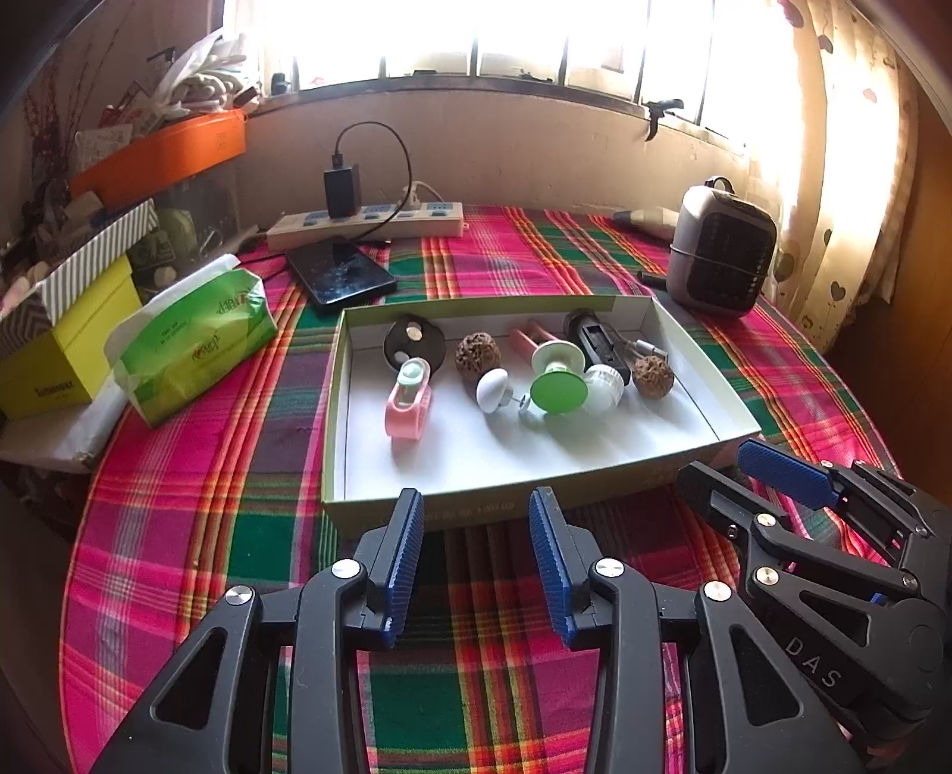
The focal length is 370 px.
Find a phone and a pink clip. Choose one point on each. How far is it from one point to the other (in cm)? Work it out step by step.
Phone: pixel (338, 275), depth ≈ 31.6 cm
Pink clip: pixel (408, 404), depth ≈ 19.5 cm
Difference in the image plane ≈ 15.4 cm
Depth difference = 31.6 − 19.5 = 12.1 cm
Distance = √(difference in the image plane² + depth difference²) = √(15.4² + 12.1²) = 19.6 cm
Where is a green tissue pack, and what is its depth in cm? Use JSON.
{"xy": [193, 331], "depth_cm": 20.7}
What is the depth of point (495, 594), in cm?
14.8
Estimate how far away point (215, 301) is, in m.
0.22
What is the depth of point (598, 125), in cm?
44.7
